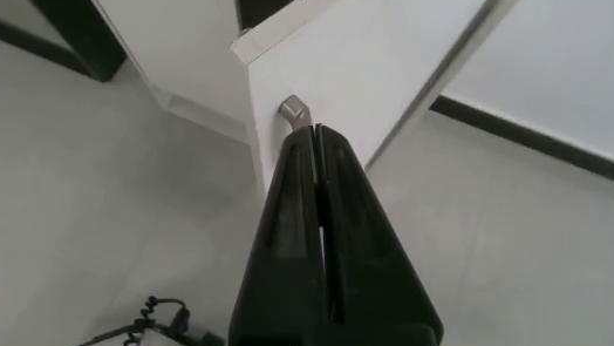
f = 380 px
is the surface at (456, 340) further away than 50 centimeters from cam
Yep
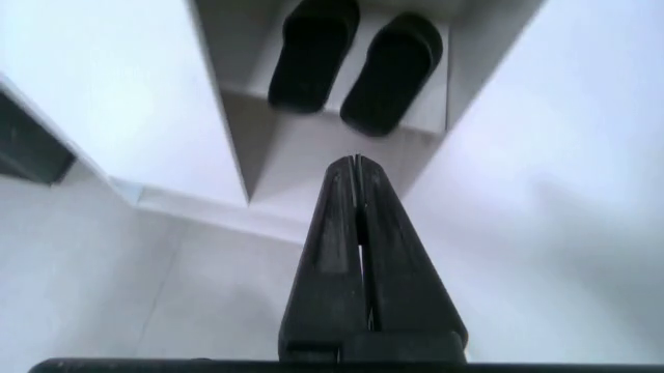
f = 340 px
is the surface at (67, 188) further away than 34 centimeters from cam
Yep
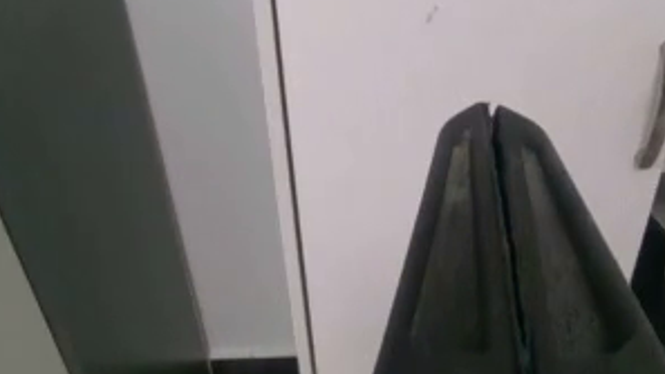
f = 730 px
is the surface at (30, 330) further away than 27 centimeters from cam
Yep
